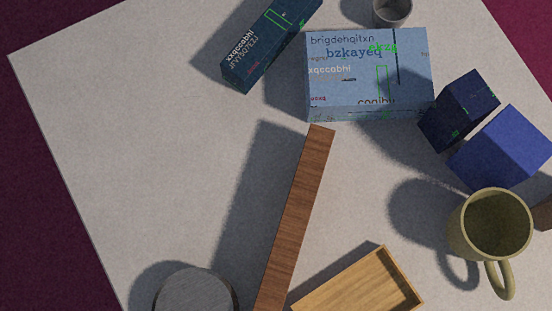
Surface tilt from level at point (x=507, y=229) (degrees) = 85
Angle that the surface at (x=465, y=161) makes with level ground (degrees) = 90
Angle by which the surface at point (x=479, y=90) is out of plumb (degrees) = 90
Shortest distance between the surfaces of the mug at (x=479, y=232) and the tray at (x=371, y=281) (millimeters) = 59
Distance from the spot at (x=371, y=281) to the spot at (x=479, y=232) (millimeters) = 128
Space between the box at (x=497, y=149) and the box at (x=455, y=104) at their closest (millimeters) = 5
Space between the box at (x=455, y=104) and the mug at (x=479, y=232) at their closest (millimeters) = 57
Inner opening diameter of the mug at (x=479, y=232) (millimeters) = 64
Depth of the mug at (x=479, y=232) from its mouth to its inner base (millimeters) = 66
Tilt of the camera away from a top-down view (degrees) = 15
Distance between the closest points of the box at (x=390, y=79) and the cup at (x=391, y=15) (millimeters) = 15
